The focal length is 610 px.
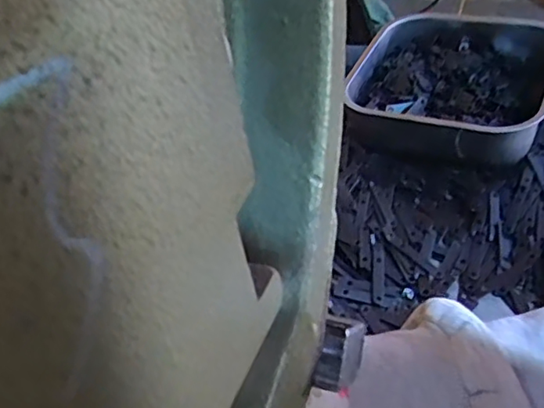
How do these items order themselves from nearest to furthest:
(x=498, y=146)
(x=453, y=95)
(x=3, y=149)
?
(x=3, y=149), (x=498, y=146), (x=453, y=95)

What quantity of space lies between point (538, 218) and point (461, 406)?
24.7cm

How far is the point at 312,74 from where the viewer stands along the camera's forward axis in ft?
0.56

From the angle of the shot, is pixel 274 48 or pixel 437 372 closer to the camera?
pixel 274 48

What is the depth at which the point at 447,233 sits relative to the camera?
0.50 m

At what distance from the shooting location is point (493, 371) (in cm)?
29.1

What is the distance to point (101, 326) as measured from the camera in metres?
0.09

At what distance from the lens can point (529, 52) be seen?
62.9cm

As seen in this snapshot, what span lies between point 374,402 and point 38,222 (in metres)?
0.25

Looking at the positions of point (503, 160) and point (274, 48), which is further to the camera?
point (503, 160)

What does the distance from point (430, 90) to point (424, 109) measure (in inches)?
0.93

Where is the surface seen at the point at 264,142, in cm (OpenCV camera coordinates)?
(-0.2, -1.8, 17.9)

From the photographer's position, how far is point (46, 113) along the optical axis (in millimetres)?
77

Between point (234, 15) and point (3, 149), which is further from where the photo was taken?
point (234, 15)

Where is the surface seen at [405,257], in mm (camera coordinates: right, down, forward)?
(104, 41, 481)

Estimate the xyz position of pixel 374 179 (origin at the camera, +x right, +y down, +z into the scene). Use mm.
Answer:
(90, -21, 546)

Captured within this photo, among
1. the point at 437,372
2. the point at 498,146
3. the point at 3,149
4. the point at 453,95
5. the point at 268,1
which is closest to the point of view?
the point at 3,149

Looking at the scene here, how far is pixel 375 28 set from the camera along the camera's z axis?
6.758 feet

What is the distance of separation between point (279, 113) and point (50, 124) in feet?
0.34

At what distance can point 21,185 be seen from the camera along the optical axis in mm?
76

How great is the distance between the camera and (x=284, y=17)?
0.17 m

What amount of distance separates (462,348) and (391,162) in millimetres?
294

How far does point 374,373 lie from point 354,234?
0.709 feet
